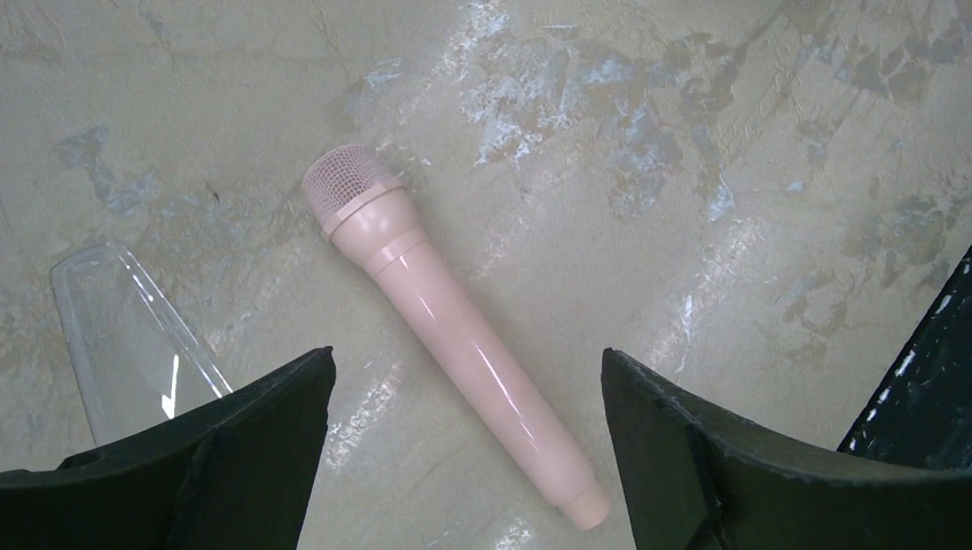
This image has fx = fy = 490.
Along the tool axis, the peach-pink microphone at (362, 206) sits beyond the tool tip by 0.101 m.
The side of the gripper that the peach-pink microphone at (362, 206) is on is the left.
